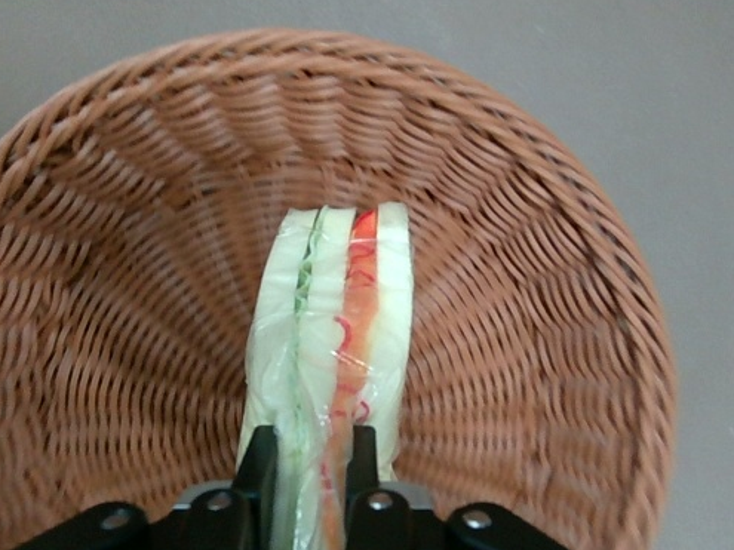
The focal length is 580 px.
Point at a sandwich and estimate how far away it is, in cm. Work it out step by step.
Pixel: (334, 341)
Opposite edges: (244, 404), (399, 418)
Apparent size = √((399 - 244)² + (418 - 404)²) = 156 px
Physical size ≈ 4.4 cm
Depth = focal length × physical size / apparent size = 580 × 4.4 / 156 = 16.4 cm
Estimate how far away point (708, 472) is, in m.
0.277
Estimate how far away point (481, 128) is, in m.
0.206
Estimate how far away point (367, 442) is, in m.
0.146
